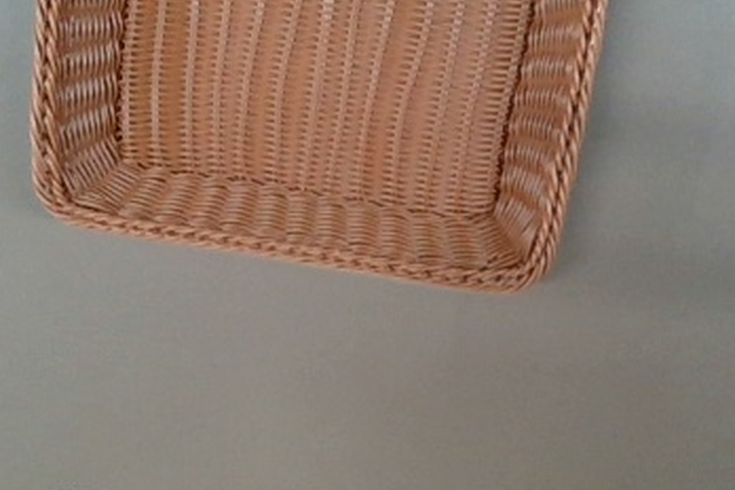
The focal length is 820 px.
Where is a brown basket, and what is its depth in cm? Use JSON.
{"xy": [313, 62], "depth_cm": 56.4}
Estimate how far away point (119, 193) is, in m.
0.56
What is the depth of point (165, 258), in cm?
60.4
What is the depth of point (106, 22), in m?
0.54
